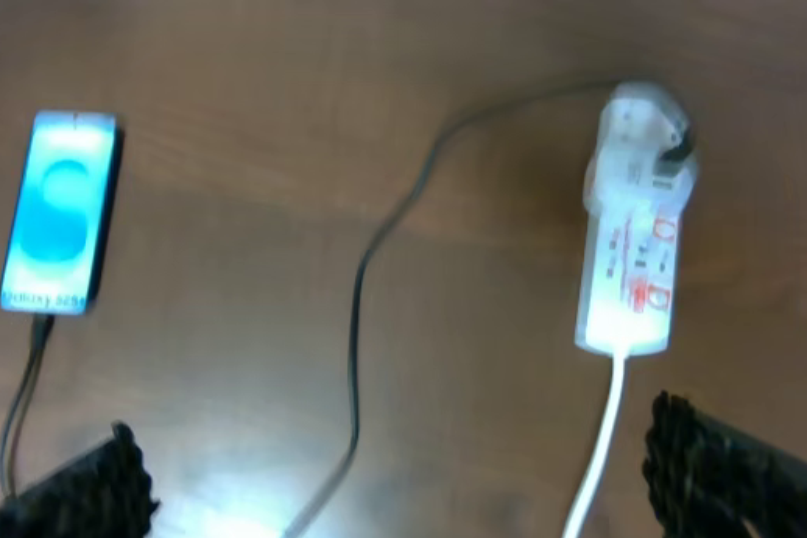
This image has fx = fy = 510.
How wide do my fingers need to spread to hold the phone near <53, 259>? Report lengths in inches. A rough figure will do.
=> About 3 inches, judging by the image.
